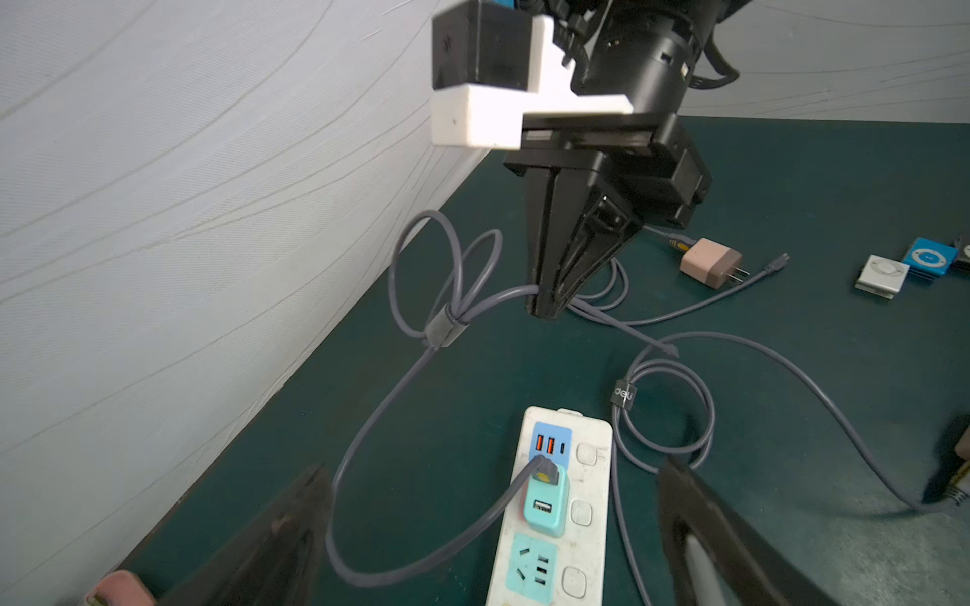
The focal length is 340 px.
depth of the white power strip - 0.252 metres
the white power strip L-R distance from jaws - Right: 0.048 metres
the teal charger cube at <547, 497> axial distance ahead of gripper - 0.098 metres
in-plane offset from the tool axis to the teal charger cube at <547, 497> - Right: 0.050 metres; down: 0.152 metres
the white power strip up/down from approach axis (gripper frame) - Down: 0.199 metres
